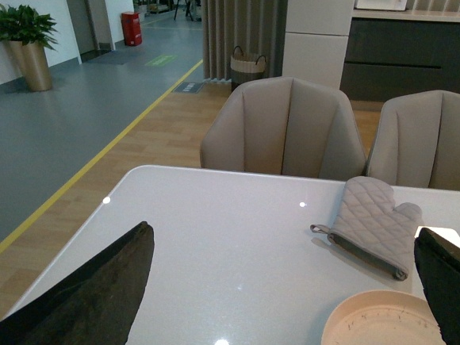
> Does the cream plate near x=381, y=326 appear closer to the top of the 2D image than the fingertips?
no
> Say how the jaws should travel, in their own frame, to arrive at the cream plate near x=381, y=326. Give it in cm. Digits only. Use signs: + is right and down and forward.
(+16.6, +33.3, +18.6)
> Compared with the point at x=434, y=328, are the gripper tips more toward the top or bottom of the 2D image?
top
